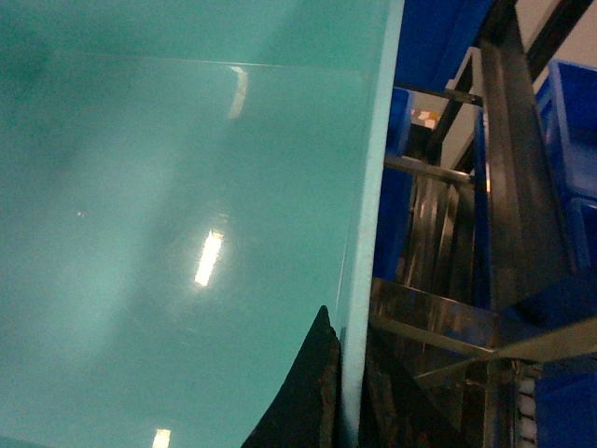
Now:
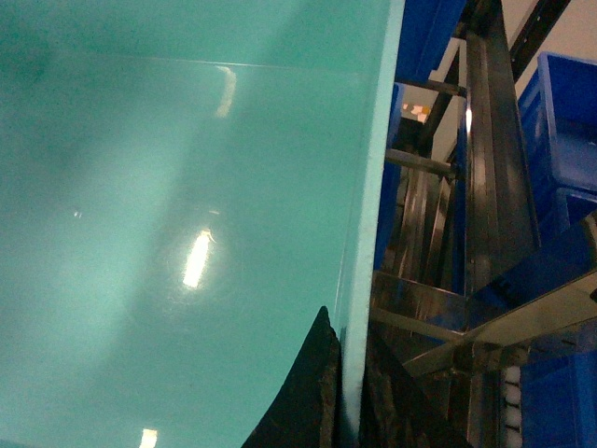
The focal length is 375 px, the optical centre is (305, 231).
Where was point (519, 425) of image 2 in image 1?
[534, 437]
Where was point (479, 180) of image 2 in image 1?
[500, 192]
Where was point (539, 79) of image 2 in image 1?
[550, 87]
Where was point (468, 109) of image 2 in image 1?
[485, 119]
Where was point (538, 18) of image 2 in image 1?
[554, 27]
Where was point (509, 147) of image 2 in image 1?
[531, 159]
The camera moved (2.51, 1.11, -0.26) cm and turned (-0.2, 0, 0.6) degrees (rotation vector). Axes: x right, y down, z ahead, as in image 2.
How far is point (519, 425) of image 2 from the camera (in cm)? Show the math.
Match in image 1: (534, 437)
Lens distortion: small
Corrected for the turn = (534, 437) rotated by (0.2, 0, -0.6) degrees = (536, 433)
Disparity in x = 536 - 519 = 17 px
Pixels from centre = 536 - 305 = 231 px
Depth = (focal length * move right - pixels from centre * move ahead) / disparity = (375 * 2.51 - 231 * (-0.26)) / 17 = (941.25 - (-60.06)) / 17 = 1001.31 / 17 = 58.9 cm
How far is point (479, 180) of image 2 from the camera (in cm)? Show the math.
Match in image 1: (500, 192)
Lens distortion: small
Corrected for the turn = (500, 192) rotated by (0.2, 0, -0.6) degrees = (500, 189)
Disparity in x = 500 - 479 = 21 px
Pixels from centre = 500 - 305 = 195 px
Depth = (focal length * move right - pixels from centre * move ahead) / disparity = (375 * 2.51 - 195 * (-0.26)) / 21 = (941.25 - (-50.7)) / 21 = 991.95 / 21 = 47.2 cm
